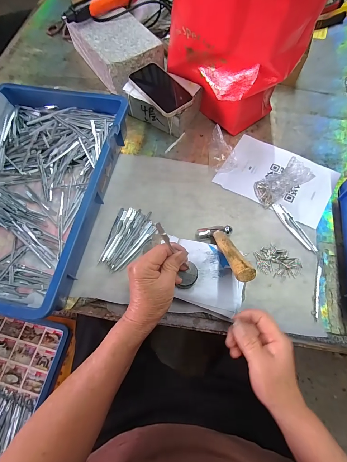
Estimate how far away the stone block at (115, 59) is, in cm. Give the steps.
Edges: (74, 22), (120, 95)
True span ≈ 21.5 cm
Span in the image = sqrt((120 - 74)^2 + (95 - 22)^2) = 86 px
Focal length ≈ 240 px
Depth = focal length * true span / span in the image = 240 * 21.5 / 86 = 60.0 cm
